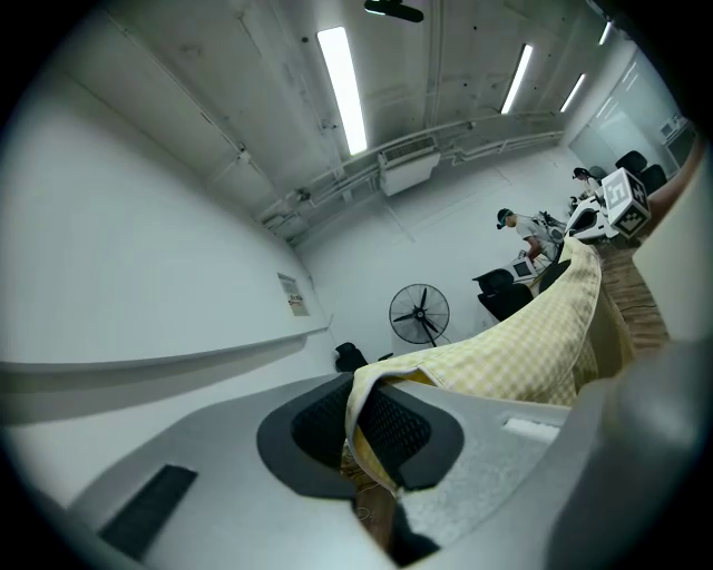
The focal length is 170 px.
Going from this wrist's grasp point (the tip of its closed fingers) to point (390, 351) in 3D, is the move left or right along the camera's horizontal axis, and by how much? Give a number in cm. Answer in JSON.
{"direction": "right", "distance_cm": 50.7}

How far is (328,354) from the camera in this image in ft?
6.98

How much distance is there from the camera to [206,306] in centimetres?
77.5

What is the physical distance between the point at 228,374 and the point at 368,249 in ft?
7.85

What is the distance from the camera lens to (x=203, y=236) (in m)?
0.95

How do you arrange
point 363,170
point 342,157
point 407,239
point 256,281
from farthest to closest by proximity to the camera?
1. point 407,239
2. point 363,170
3. point 342,157
4. point 256,281

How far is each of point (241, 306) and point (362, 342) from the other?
5.962 ft

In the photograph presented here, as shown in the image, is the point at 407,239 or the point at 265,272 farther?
the point at 407,239

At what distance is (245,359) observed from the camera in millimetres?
1006

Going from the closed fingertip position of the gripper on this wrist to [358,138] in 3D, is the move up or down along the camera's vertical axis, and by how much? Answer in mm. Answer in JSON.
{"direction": "up", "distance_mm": 1506}

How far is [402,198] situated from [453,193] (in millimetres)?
1005

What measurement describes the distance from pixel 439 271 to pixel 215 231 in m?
2.82

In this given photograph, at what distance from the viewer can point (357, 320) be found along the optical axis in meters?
2.52

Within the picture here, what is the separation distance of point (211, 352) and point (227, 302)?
1.248ft

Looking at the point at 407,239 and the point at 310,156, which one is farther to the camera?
the point at 407,239

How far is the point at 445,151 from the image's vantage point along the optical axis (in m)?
2.17

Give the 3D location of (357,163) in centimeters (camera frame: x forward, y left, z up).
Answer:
(213.3, -1.7, 177.8)

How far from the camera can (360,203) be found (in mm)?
2827

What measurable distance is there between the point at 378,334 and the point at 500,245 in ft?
8.57

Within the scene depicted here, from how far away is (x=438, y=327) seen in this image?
206.7 cm

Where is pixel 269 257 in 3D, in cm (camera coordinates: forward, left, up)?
(183.4, 102.0, 32.0)

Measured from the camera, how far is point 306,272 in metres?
2.78

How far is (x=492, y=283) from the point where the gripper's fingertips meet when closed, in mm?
1313

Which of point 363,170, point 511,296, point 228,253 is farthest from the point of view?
point 363,170

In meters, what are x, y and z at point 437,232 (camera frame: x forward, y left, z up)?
(2.571, -1.355, 0.881)

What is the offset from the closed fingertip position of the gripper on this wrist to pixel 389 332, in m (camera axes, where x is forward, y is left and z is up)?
(2.318, -0.492, -0.658)

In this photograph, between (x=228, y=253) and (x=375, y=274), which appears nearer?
(x=228, y=253)
